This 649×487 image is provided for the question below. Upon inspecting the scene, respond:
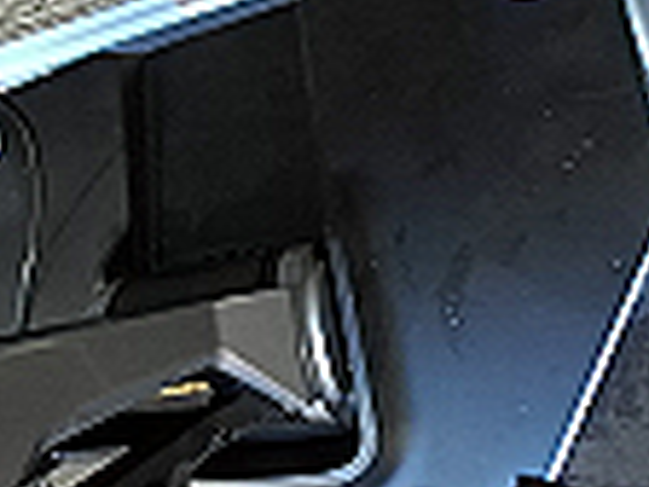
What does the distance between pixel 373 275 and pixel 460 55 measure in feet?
0.601

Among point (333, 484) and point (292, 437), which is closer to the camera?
point (333, 484)

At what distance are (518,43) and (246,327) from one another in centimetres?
30.1

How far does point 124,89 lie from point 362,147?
0.253 meters

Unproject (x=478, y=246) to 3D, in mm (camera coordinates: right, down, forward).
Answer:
(111, 2, 387)

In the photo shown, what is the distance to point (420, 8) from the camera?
421mm

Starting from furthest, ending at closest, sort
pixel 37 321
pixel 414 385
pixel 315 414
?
1. pixel 37 321
2. pixel 414 385
3. pixel 315 414

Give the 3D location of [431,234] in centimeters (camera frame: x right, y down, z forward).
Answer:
(8.0, -0.6, 39.6)

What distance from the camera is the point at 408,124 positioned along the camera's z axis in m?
0.412

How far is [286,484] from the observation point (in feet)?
1.214

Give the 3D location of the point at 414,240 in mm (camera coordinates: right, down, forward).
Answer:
(67, -2, 398)

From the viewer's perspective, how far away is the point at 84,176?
482 millimetres

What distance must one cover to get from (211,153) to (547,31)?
29.5 cm

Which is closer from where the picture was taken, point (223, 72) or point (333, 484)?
point (333, 484)

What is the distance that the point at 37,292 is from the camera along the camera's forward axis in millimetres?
477

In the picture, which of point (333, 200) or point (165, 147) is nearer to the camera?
point (333, 200)

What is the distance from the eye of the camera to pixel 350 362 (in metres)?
0.362

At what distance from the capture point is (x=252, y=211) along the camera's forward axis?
0.462m

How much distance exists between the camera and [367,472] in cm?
37.6

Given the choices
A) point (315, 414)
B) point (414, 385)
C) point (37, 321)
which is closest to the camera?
point (315, 414)

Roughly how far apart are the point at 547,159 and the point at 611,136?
0.042m

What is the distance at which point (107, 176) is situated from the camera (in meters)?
0.475

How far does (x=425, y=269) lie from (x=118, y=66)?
0.358 metres
